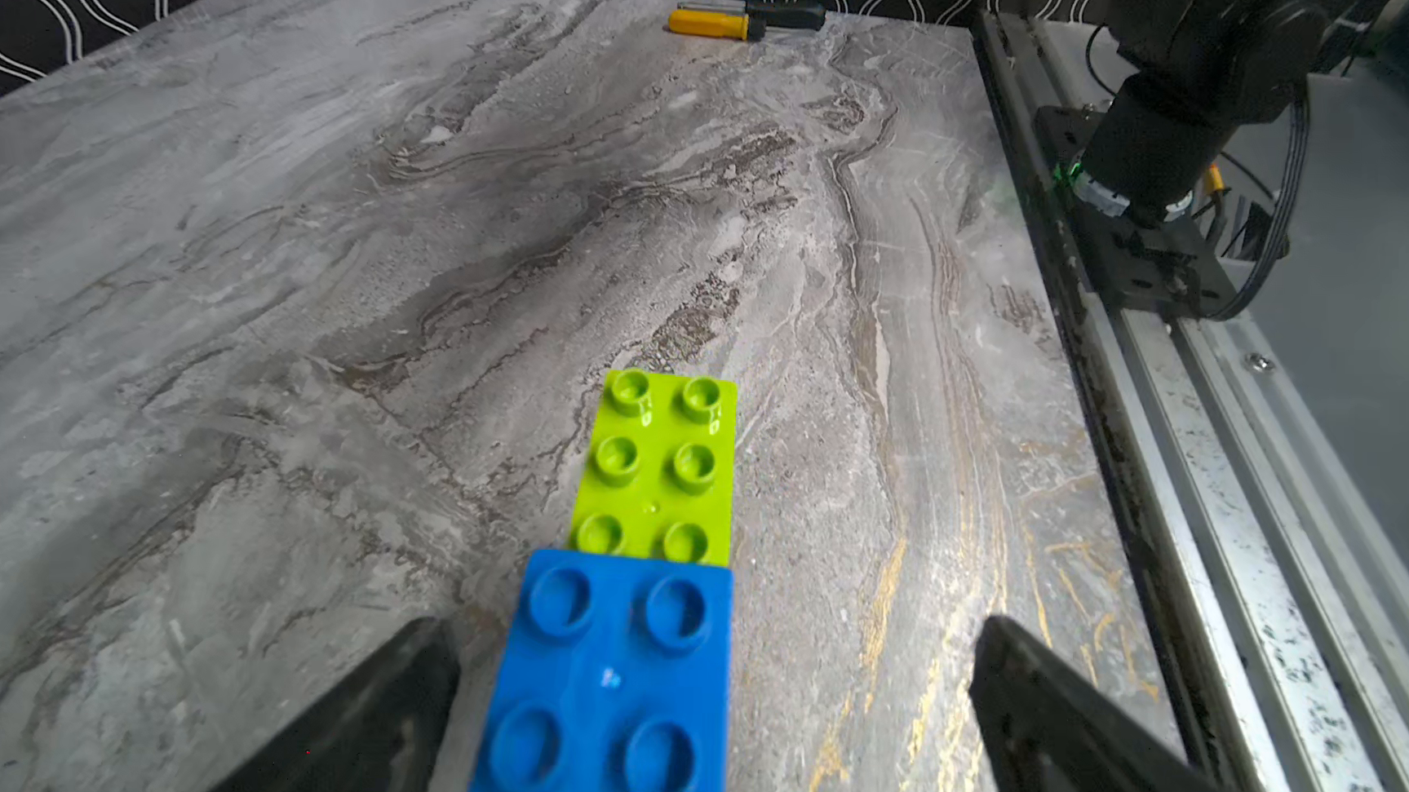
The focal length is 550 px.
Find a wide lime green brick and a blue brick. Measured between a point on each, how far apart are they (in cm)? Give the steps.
Wide lime green brick: at (654, 501), depth ≈ 11.1 cm
Blue brick: at (605, 732), depth ≈ 7.1 cm
Gap in the image plane ≈ 1.7 cm
Depth gap = 11.1 − 7.1 = 4.0 cm
Straight-line distance = √(gap in the image plane² + depth gap²) = √(1.7² + 4.0²) = 4.3 cm
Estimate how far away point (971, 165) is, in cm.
39.6
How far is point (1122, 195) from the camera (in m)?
0.34
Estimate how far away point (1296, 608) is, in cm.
20.9
